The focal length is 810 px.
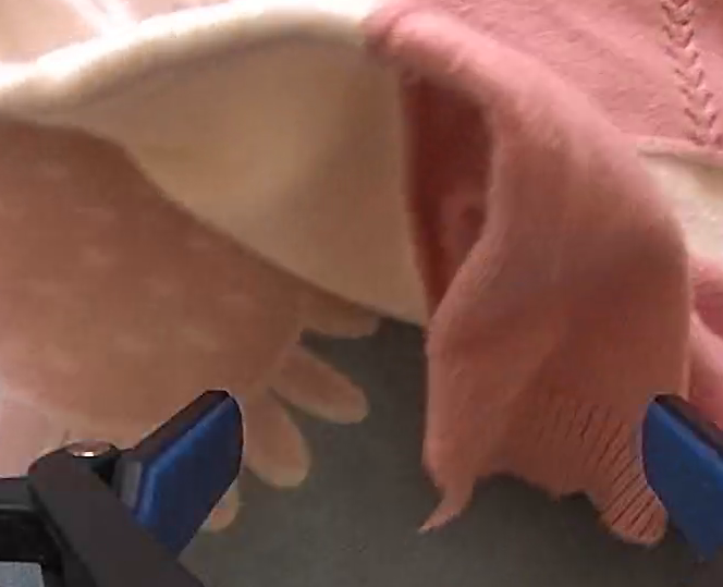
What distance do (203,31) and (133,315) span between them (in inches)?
3.05

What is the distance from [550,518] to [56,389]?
0.154m

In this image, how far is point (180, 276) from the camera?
0.657ft

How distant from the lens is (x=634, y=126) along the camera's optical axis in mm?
304

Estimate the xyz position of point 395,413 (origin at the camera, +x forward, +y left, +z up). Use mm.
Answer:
(225, -9, -33)

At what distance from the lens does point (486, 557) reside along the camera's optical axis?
0.232 m

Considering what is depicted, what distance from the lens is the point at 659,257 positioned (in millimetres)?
171

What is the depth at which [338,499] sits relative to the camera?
211 mm

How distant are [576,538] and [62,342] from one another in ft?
0.556

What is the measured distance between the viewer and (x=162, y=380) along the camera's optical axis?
0.634 feet

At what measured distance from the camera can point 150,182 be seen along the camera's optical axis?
0.199 meters

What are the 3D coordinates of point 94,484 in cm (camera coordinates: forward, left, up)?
(9.3, 3.3, -2.3)

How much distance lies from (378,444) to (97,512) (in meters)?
0.138

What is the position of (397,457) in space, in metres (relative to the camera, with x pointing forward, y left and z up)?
(0.222, -0.010, -0.046)

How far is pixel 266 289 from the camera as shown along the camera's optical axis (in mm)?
211

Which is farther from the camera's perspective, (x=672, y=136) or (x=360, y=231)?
(x=672, y=136)

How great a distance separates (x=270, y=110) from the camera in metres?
0.164

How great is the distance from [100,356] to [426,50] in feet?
0.345

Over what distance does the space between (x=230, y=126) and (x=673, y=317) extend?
0.109 meters
